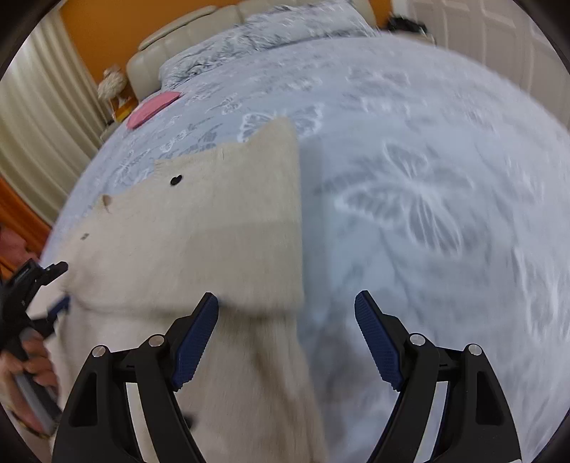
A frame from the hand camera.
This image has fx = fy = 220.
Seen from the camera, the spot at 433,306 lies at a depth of 4.5 in.
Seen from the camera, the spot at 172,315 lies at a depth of 5.8 in.
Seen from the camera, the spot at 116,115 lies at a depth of 45.2 in.
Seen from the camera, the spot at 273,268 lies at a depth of 5.5 in.
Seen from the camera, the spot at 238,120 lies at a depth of 12.5 in.
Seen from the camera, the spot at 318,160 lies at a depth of 8.3 in.
